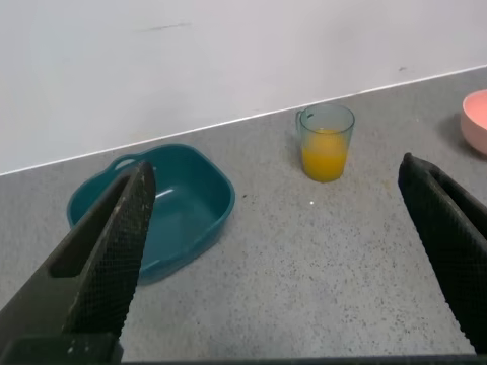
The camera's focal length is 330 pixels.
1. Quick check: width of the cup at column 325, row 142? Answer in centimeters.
7.6 cm
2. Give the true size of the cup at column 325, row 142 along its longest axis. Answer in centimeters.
12.9 cm
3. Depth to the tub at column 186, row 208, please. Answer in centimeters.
54.6 cm
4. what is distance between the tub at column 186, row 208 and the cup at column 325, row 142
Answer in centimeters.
24.9 cm
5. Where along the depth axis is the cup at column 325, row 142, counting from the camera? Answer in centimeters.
49.4 cm
